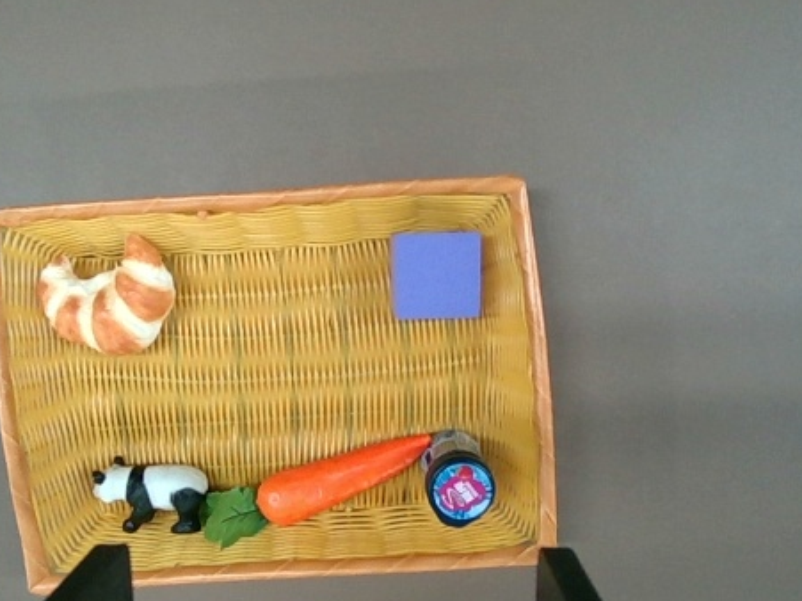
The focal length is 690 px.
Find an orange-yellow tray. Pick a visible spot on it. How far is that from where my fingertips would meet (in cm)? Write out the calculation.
Where the fingertips would meet: at (334, 588), depth ≈ 16.4 cm
Orange-yellow tray: at (539, 354), depth ≈ 48.6 cm
Forward = object depth − fingertip depth = 48.6 − 16.4 = 32.2 cm
Right of the fingertips ≈ 12.5 cm
Down from the fingertips ≈ -4.3 cm
Straight-line distance = √(forward² + right² + down²) = √(32.2² + 12.5² + (-4.3)²) = 34.8 cm
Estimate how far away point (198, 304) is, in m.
0.548
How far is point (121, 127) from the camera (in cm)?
54.1
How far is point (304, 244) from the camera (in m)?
0.540
